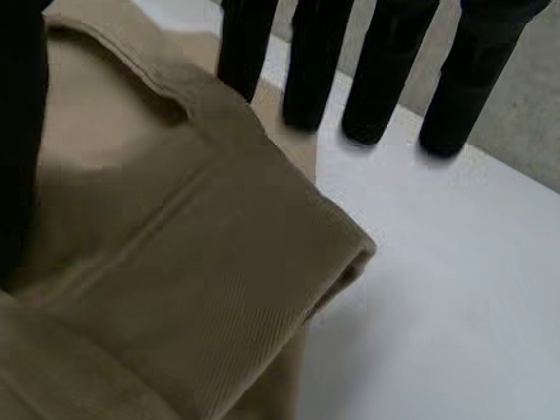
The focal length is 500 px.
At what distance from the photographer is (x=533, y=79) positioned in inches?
21.08

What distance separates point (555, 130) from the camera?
0.534 m

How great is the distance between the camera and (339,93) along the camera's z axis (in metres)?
0.534

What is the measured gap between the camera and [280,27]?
2.215 feet

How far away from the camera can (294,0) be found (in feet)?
2.153

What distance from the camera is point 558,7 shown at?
0.512 meters

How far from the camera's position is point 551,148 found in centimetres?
53.9
